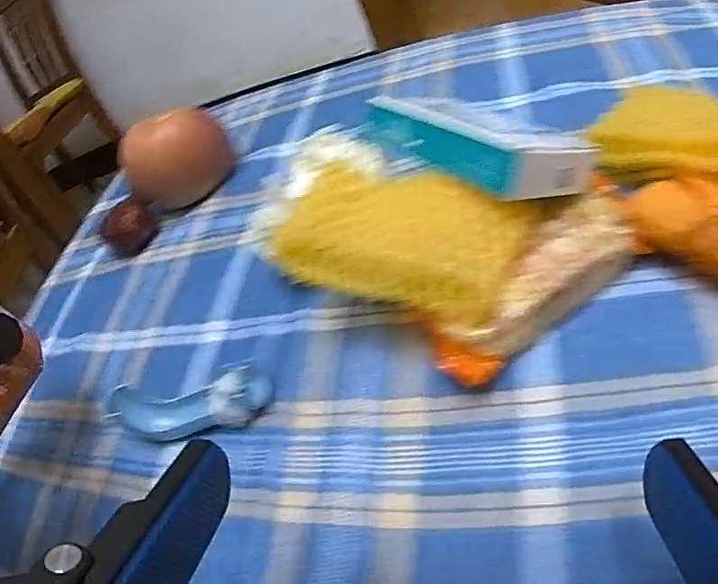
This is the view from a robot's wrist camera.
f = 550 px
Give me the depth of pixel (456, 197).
about 193 mm
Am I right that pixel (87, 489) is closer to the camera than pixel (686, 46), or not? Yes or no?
yes
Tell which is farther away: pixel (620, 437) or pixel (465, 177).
pixel (465, 177)
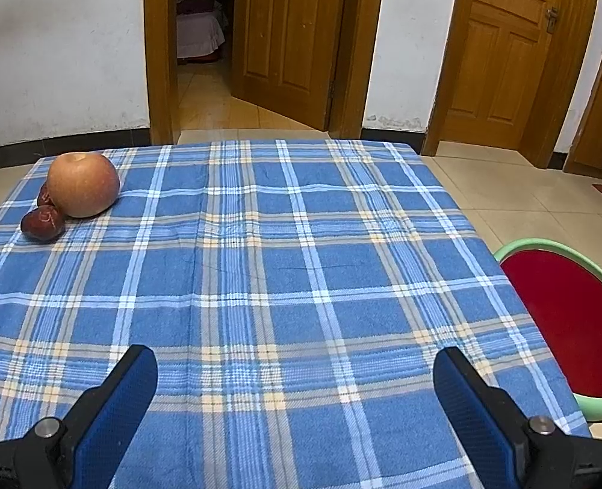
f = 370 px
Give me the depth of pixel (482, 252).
about 338 mm
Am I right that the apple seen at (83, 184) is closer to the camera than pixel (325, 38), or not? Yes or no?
yes
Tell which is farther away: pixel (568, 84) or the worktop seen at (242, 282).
pixel (568, 84)
